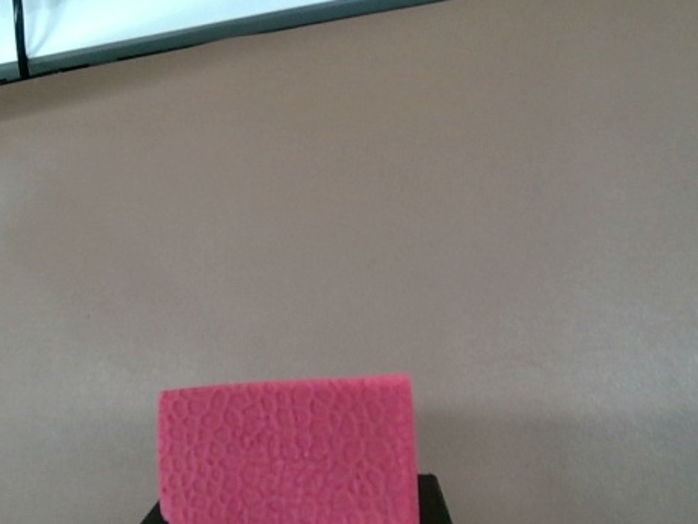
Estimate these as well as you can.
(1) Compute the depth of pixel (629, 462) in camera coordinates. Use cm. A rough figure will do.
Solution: About 27 cm.
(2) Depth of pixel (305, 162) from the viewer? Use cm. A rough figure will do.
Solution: About 36 cm.
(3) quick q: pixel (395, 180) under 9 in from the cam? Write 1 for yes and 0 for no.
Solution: 0
